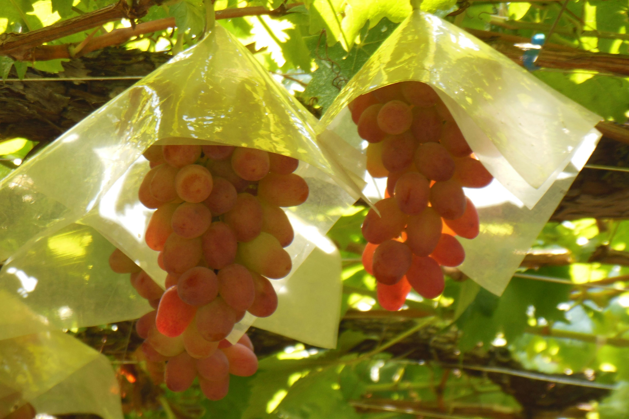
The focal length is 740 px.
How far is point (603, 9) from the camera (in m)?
1.119
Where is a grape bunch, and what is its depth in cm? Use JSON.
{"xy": [211, 255], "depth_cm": 68.9}
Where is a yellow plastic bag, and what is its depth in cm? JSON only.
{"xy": [490, 128], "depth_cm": 67.8}
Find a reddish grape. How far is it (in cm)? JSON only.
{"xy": [265, 256], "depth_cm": 71.3}
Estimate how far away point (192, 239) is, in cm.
70.1
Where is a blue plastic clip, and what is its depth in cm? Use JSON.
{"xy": [533, 51], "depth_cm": 83.8}
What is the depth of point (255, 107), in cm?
67.7
